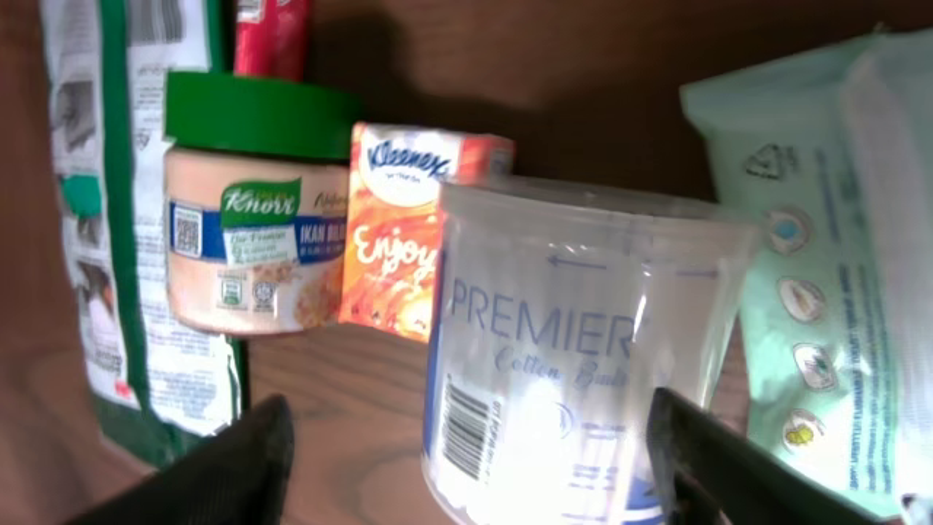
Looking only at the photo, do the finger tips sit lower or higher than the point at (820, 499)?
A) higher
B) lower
A) higher
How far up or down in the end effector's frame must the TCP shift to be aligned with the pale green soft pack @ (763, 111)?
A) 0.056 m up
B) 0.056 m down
A) 0.056 m up
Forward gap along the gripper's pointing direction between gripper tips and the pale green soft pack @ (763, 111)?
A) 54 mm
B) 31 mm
A) 54 mm
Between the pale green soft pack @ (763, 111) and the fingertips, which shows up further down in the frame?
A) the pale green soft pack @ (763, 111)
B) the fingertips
B) the fingertips
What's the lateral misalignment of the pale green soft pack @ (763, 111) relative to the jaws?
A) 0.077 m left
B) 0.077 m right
B) 0.077 m right
